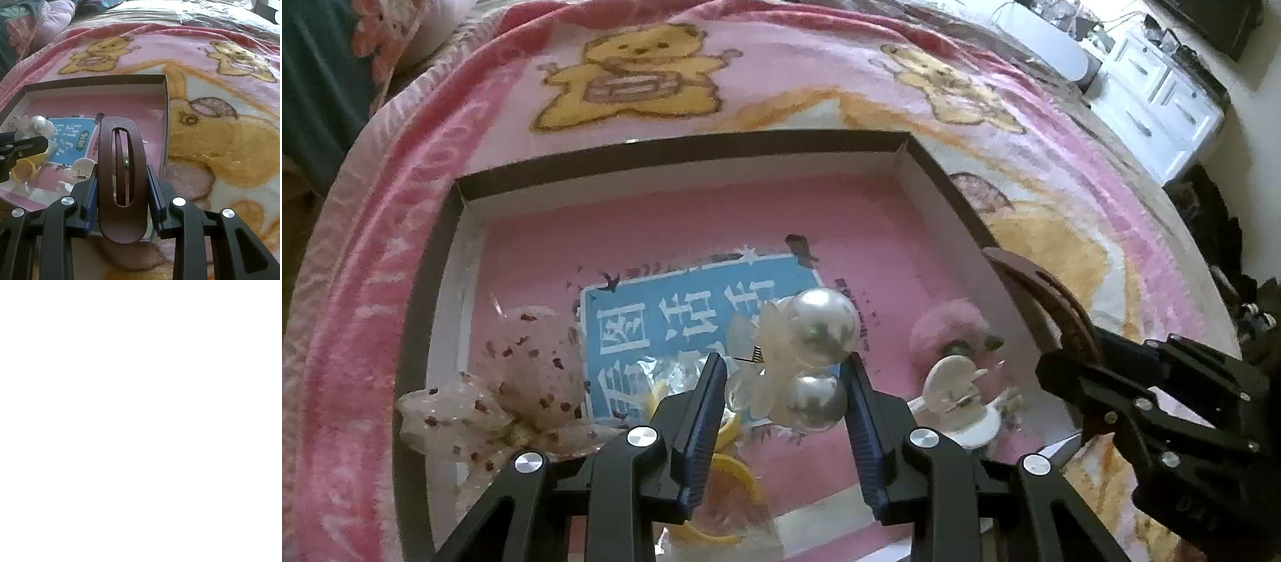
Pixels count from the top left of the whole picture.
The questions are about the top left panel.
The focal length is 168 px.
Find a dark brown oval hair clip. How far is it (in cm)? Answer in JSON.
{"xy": [122, 167], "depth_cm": 10.9}
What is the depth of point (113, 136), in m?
0.13
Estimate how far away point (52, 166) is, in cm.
20.8
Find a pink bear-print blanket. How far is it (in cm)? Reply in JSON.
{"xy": [233, 113], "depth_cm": 22.0}
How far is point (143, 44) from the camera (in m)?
0.43
